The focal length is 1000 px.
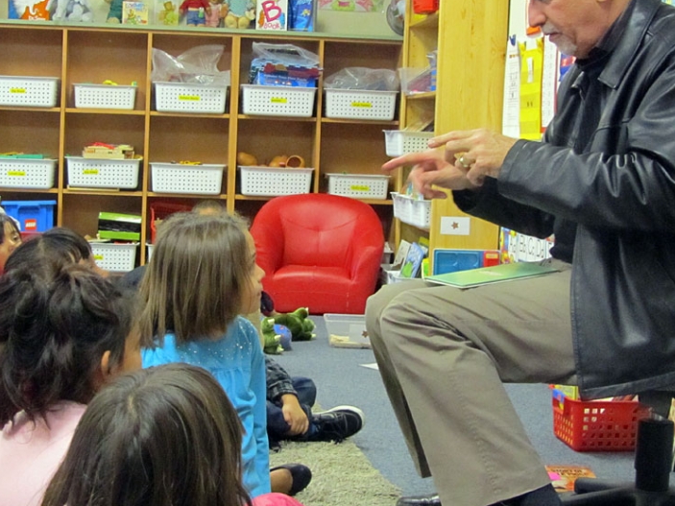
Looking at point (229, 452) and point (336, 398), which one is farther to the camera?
point (336, 398)

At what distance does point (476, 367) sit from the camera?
1787 mm

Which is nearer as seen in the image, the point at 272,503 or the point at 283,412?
the point at 272,503

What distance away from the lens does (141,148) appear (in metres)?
6.19

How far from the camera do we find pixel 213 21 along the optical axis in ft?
19.7

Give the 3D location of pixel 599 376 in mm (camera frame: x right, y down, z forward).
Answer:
(456, 216, 1768)

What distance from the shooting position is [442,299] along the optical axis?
1.85 meters

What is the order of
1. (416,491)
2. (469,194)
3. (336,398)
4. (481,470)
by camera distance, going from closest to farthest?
1. (481,470)
2. (469,194)
3. (416,491)
4. (336,398)

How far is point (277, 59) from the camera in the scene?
5870 mm

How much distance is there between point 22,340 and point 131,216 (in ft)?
15.0

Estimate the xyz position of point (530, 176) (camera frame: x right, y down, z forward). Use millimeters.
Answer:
(339, -135, 1770)

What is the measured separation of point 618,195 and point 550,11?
469 millimetres

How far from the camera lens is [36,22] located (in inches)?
226

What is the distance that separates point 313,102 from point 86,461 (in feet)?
16.4

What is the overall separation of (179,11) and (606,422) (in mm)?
4161

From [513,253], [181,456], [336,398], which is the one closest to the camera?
[181,456]

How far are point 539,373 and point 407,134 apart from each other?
11.5ft

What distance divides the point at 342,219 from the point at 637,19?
12.3 ft

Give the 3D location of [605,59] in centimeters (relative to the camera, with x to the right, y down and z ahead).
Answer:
(52, -38, 197)

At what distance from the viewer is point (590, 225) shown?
1.75 m

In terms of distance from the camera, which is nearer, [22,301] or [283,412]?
[22,301]

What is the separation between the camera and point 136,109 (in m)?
6.03

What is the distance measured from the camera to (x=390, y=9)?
19.7 feet
